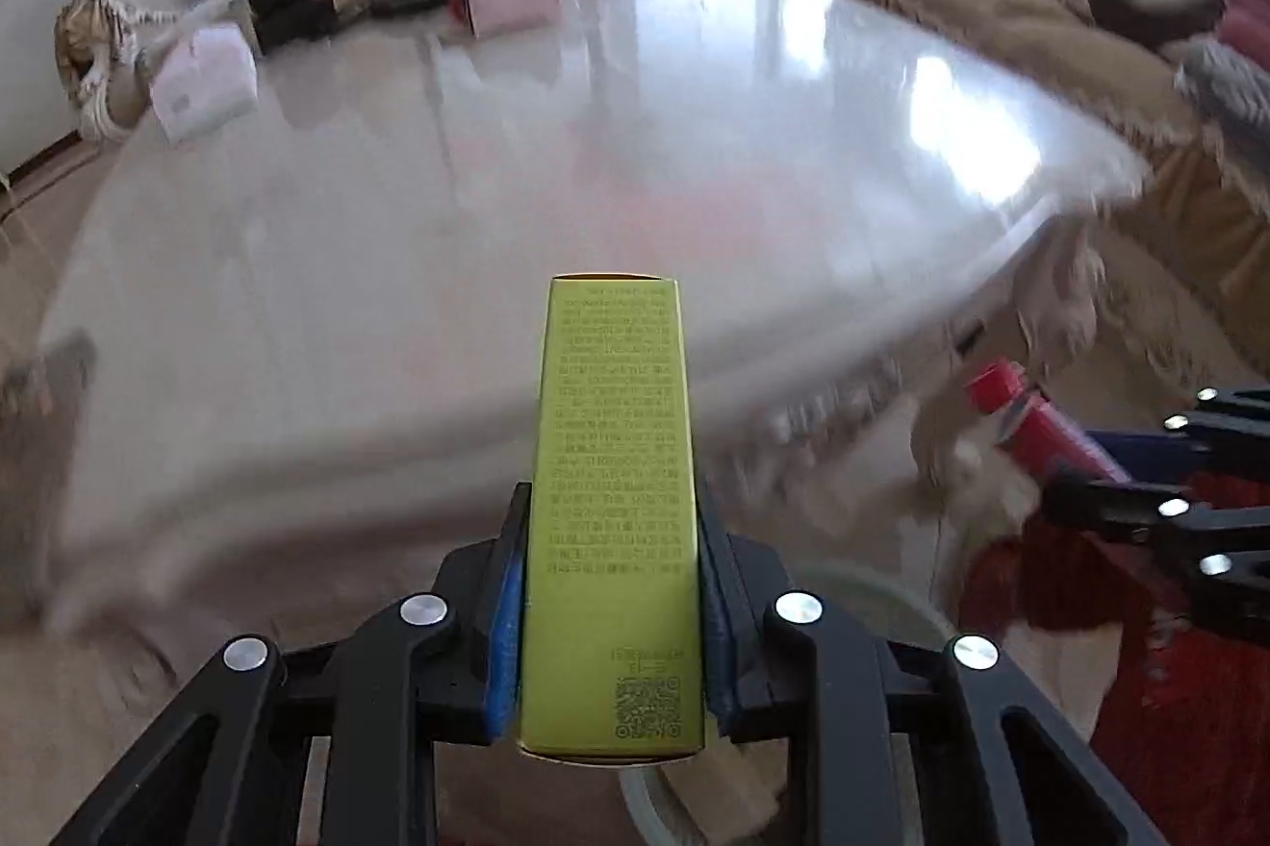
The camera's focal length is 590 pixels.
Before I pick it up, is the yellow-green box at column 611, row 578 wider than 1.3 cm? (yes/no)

yes

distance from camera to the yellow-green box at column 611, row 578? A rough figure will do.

Roughly 9 cm from the viewpoint.

